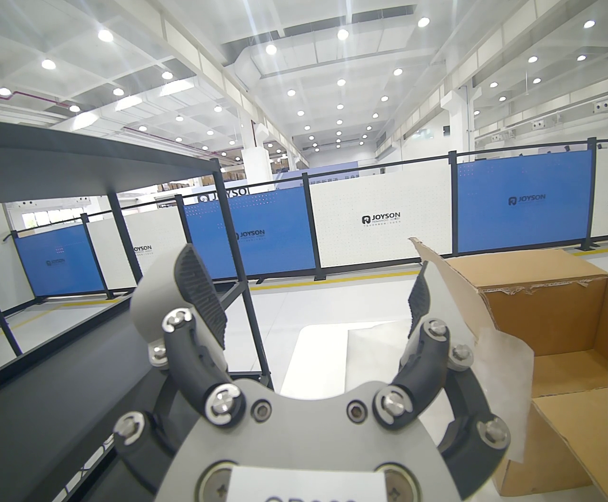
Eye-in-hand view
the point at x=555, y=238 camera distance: 7.3 feet
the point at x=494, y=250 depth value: 7.6 feet
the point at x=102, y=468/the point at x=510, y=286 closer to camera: the point at x=510, y=286
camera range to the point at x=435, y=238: 7.8 feet
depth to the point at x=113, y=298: 9.9 feet
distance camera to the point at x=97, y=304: 9.5 feet
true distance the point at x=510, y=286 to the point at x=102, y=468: 3.4 feet
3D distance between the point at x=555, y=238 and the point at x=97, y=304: 18.2 feet
